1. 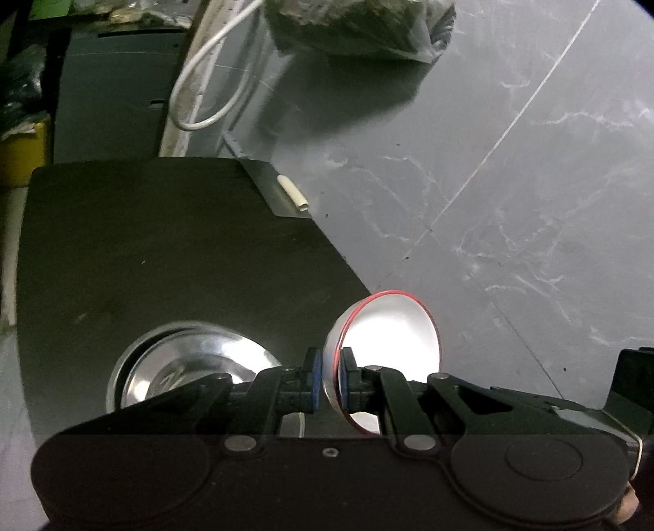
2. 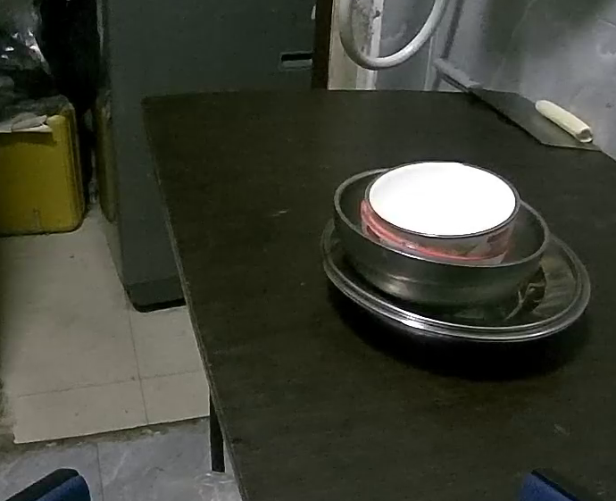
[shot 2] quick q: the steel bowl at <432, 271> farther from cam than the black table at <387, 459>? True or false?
true
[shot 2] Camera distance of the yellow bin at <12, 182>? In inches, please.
71.1 inches from the camera.
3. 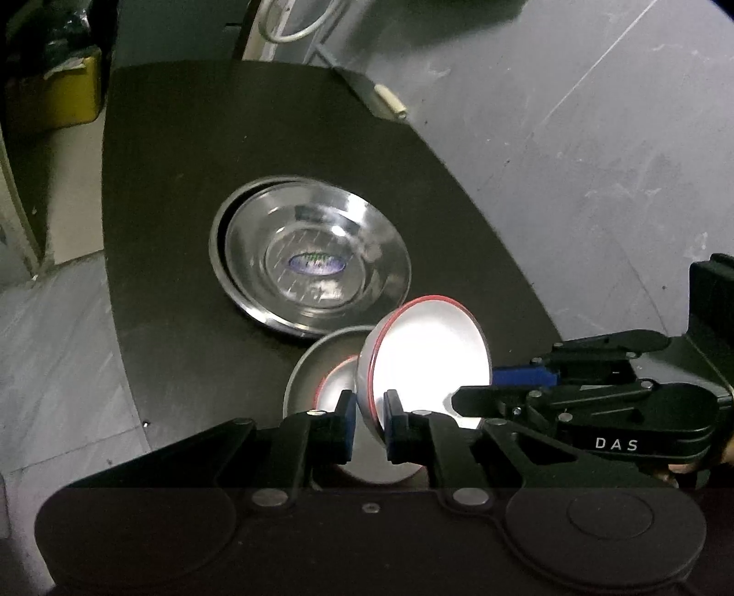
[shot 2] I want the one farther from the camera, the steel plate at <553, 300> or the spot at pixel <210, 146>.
Looks like the spot at pixel <210, 146>.
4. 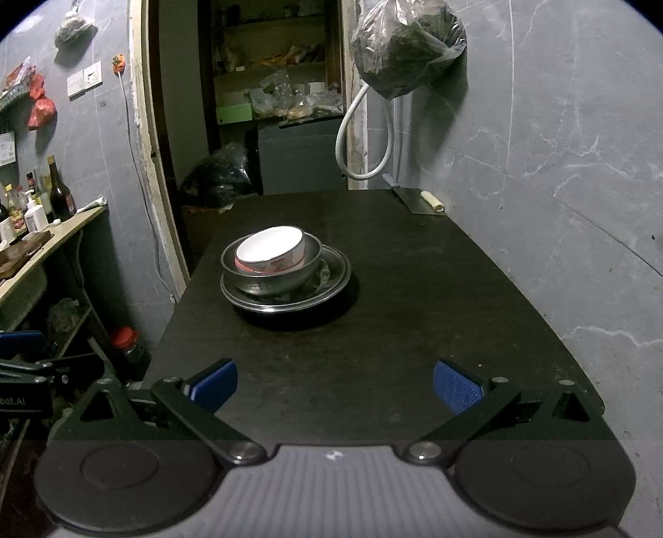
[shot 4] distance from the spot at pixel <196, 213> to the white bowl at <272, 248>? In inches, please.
About 69.2 inches.
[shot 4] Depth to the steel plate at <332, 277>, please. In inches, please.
That's 15.0 inches.
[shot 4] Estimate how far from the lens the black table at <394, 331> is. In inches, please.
13.3 inches, roughly.
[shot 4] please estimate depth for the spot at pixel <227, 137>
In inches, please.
It's about 76.5 inches away.
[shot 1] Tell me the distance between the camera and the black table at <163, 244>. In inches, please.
Somewhere near 13.9 inches.
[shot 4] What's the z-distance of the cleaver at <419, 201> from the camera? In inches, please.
27.3 inches from the camera.
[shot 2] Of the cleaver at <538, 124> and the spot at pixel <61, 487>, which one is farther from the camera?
The farther one is the cleaver at <538, 124>.
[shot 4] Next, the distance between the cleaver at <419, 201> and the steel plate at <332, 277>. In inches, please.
Approximately 16.5 inches.
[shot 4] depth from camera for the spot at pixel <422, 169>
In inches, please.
Estimated at 29.2 inches.
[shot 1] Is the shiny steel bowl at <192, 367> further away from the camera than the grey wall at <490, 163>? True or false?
false
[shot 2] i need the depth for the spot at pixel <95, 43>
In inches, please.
Its depth is about 55.8 inches.
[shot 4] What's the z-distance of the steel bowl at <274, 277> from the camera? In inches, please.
The camera is 13.3 inches from the steel bowl at <274, 277>.
